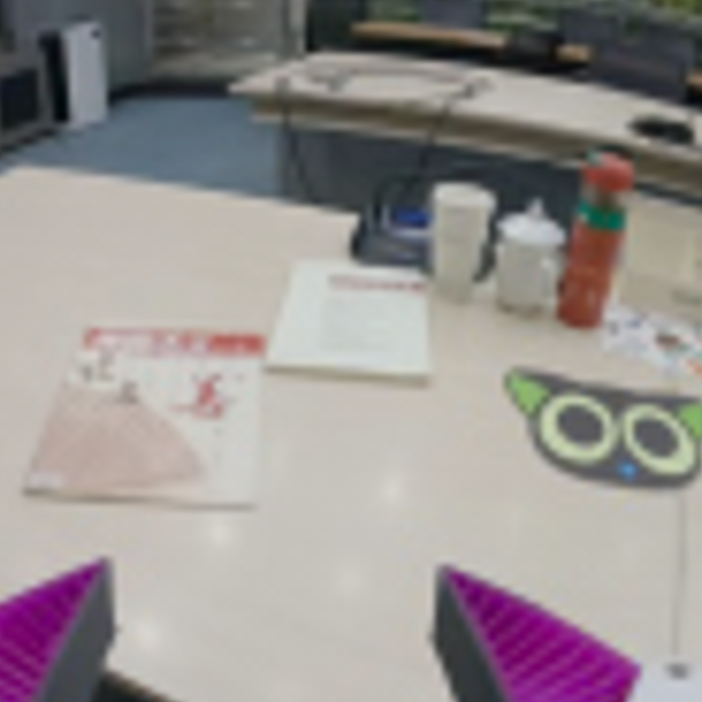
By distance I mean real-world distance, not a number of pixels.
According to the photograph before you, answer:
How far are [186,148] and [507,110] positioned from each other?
7.895 feet

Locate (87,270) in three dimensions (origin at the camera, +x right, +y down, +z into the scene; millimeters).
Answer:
(-377, -115, 907)

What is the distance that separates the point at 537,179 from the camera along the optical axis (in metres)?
1.95

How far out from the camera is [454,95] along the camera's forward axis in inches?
79.34

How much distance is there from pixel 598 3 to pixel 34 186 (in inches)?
187.35

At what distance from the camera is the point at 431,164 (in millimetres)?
2034

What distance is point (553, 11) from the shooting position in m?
4.52

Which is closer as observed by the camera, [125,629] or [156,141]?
[125,629]

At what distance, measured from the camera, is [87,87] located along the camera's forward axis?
4.17m

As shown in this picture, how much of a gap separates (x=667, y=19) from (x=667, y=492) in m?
5.08

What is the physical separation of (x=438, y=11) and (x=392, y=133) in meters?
2.72

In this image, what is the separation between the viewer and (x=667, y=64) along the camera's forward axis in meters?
2.48

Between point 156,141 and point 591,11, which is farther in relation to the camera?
point 591,11

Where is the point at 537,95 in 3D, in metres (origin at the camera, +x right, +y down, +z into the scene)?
(0.667, -0.872, 2.137)

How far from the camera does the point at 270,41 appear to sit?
16.597ft

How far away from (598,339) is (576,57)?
8.744 feet

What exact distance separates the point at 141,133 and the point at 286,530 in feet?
13.24

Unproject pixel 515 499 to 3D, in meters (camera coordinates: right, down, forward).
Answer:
(0.152, 0.135, 0.589)

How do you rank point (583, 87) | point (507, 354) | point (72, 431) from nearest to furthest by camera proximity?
1. point (72, 431)
2. point (507, 354)
3. point (583, 87)

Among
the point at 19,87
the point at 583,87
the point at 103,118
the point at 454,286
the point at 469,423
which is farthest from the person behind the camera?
the point at 103,118

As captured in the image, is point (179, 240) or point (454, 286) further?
point (179, 240)

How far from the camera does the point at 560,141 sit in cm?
183.0

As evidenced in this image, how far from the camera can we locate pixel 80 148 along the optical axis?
3760 mm
